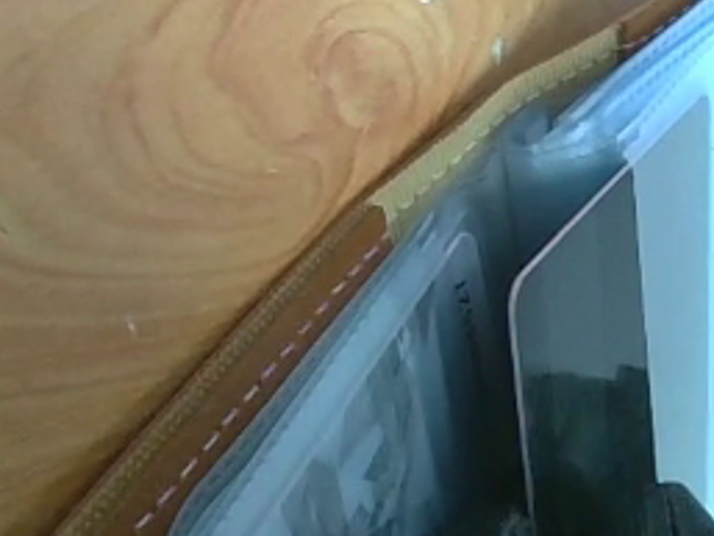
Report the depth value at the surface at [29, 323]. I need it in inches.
around 3.5 in
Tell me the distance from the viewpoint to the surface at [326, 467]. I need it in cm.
around 11.0 cm
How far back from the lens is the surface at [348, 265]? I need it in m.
around 0.113 m
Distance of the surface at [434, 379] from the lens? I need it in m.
around 0.122 m
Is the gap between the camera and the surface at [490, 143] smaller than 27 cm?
yes
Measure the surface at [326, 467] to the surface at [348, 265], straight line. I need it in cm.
around 1.9 cm
